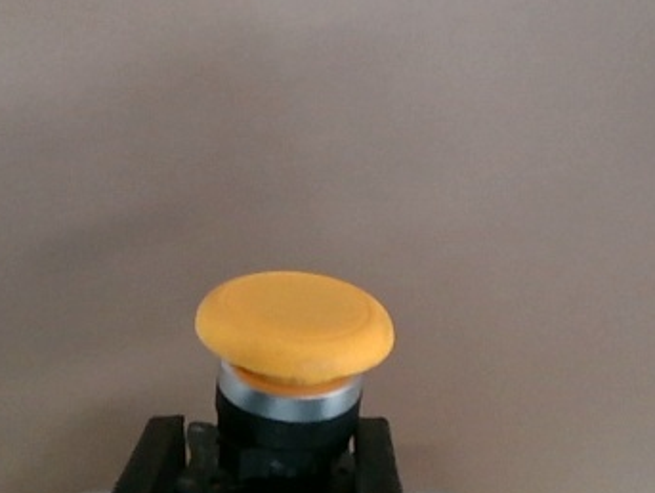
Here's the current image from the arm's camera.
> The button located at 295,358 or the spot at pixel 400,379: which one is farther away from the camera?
The spot at pixel 400,379 is further away.
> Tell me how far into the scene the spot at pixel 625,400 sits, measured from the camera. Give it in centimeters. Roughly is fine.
51 centimeters or so.
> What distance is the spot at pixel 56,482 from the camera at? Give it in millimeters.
Roughly 518 millimeters from the viewpoint.
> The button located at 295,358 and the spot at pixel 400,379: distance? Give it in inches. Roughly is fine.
It's about 15 inches.
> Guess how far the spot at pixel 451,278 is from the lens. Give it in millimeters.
Around 474 millimeters.
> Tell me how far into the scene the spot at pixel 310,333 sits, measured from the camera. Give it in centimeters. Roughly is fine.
14 centimeters.
